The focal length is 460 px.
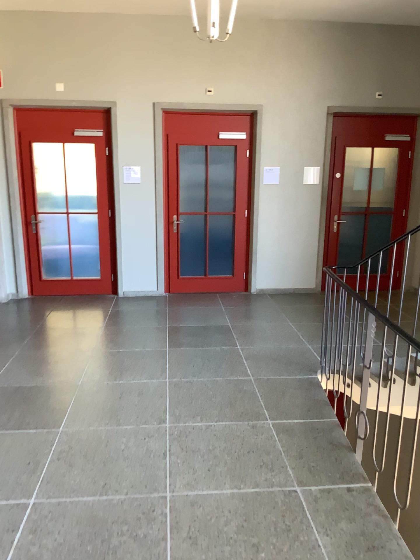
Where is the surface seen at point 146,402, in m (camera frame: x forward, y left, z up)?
(3.35, 0.45, -0.93)

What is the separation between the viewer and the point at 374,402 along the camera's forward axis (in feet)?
8.09

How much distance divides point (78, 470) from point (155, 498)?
0.51 m

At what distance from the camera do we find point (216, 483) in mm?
2482

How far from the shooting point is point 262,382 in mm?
3682

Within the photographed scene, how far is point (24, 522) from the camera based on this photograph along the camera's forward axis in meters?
2.19

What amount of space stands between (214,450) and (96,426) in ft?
2.66

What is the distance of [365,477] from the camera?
2.55 m

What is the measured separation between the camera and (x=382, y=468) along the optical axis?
2367mm

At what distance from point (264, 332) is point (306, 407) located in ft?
5.20

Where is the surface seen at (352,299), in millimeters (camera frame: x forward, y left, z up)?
(3084, -955, -173)

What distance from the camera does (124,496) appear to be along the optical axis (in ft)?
7.78

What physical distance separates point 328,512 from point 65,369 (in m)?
2.43

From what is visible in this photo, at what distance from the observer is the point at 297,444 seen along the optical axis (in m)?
2.85

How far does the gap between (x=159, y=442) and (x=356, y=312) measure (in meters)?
1.50

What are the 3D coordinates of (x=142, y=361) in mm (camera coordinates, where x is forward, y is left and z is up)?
(4086, 592, -771)

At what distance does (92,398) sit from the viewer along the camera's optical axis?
340cm
